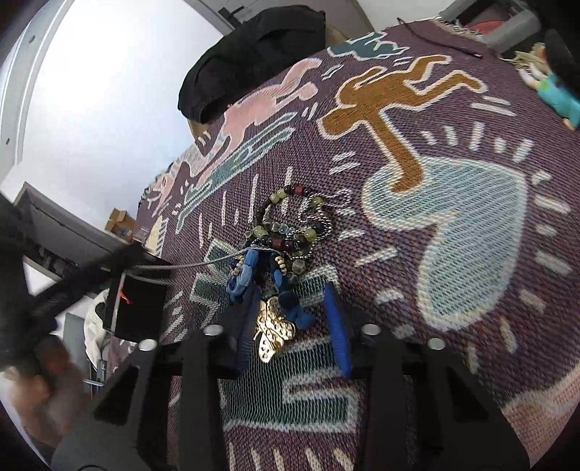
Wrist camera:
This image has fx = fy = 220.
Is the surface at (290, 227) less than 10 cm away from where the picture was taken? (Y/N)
N.
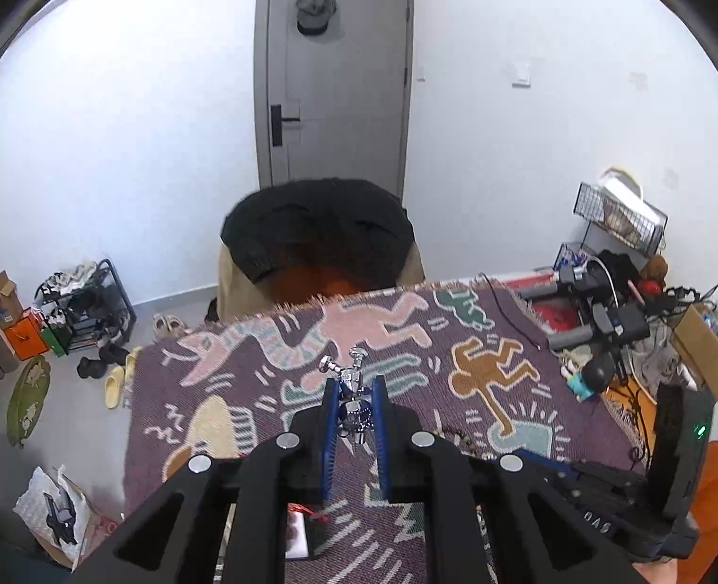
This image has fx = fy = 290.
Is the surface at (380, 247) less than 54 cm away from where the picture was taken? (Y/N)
N.
